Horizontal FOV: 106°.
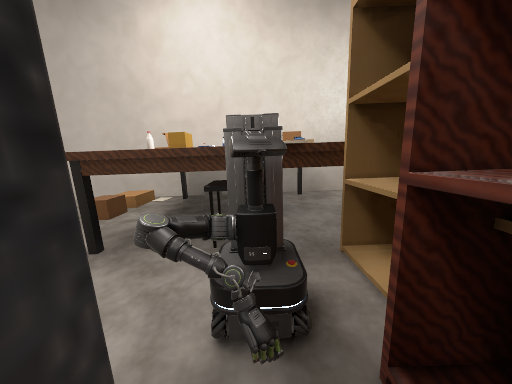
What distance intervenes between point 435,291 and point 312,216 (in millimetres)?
1693

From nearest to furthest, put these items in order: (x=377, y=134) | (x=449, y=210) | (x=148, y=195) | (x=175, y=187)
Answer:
(x=449, y=210), (x=377, y=134), (x=148, y=195), (x=175, y=187)

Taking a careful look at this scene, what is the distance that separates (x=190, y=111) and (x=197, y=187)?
138.5 cm

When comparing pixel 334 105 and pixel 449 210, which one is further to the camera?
pixel 334 105

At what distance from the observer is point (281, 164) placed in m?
0.869

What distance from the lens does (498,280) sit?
513 millimetres

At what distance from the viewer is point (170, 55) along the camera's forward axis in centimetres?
329.1

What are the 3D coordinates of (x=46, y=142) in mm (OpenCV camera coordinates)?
(-46, -11, 42)

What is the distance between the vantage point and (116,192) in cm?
372.2

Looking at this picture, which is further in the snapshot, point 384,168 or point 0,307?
point 384,168

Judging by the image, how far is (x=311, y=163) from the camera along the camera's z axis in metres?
1.376

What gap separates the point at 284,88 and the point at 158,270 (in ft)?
11.060

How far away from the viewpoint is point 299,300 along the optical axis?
0.705 meters

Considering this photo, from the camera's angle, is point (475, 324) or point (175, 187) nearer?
point (475, 324)

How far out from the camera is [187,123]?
3495mm

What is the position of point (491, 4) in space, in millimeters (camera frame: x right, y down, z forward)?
(486, -387, 396)

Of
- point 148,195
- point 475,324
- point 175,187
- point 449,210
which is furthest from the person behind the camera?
point 175,187

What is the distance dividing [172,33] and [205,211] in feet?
10.119

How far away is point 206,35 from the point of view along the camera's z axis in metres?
3.238

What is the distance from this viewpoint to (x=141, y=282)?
1.127 metres

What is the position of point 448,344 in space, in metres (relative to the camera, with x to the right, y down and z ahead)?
(0.550, 0.436, 0.549)

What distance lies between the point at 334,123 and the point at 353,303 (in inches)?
129.57

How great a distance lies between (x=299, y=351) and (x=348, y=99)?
1327 mm
